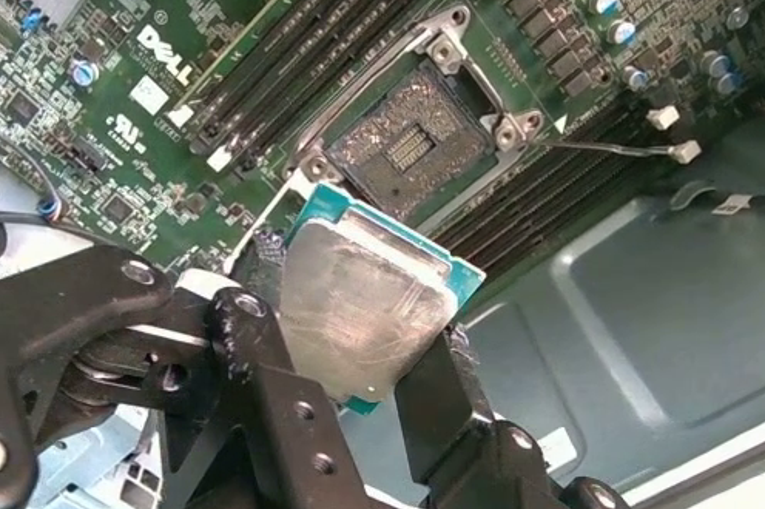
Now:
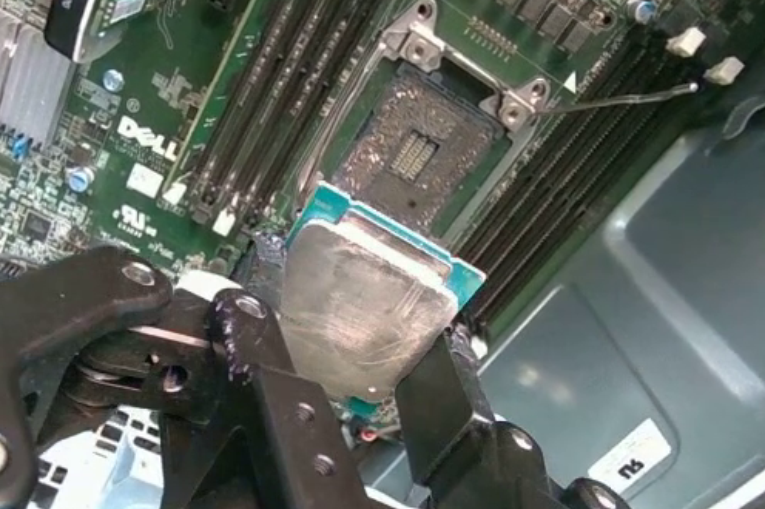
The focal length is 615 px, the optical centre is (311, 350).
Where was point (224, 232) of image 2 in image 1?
[217, 168]
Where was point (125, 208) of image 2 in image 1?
[121, 118]
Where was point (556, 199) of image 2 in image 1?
[519, 224]
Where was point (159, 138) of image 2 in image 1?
[177, 57]
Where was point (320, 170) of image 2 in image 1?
[322, 136]
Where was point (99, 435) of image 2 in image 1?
hidden
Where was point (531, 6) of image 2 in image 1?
[549, 44]
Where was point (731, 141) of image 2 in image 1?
[675, 212]
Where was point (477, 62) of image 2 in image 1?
[489, 79]
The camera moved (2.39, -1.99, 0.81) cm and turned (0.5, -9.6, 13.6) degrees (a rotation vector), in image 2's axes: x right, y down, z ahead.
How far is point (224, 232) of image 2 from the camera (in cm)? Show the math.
Same point in image 1: (217, 168)
Lens distortion: small
Without the rotation = (217, 168) rotated by (-0.5, 9.6, -13.6) degrees = (281, 191)
Parallax in x = 281 - 224 = 57 px
Pixels from centre = 281 - 311 = -30 px
Depth = (focal length · move right - pixels from centre · move ahead) / parallax = (615 · 2.39 - (-30) · 0.81) / 57 = (1469.85 - (-24.3)) / 57 = 1494.15 / 57 = 26.2 cm
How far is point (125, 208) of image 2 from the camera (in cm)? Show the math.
Same point in image 1: (121, 118)
Lens distortion: small
Without the rotation = (121, 118) rotated by (-0.5, 9.6, -13.6) degrees = (183, 171)
Parallax in x = 183 - 125 = 58 px
Pixels from centre = 183 - 311 = -128 px
Depth = (focal length · move right - pixels from centre · move ahead) / parallax = (615 · 2.39 - (-128) · 0.81) / 58 = (1469.85 - (-103.68)) / 58 = 1573.53 / 58 = 27.1 cm
